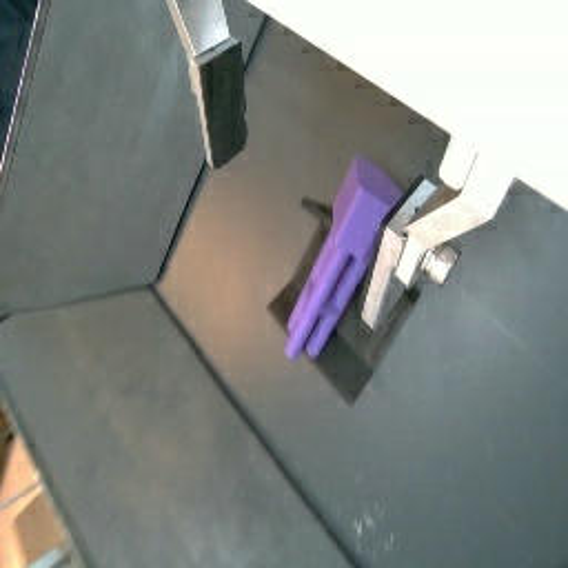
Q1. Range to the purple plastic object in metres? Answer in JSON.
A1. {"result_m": 0.252}

